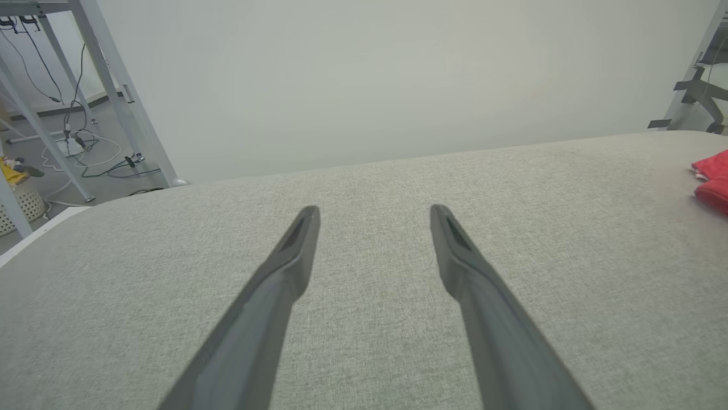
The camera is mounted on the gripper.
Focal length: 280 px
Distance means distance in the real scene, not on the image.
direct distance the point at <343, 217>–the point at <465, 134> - 18 inches
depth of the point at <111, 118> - 80 inches
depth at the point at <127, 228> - 12 inches
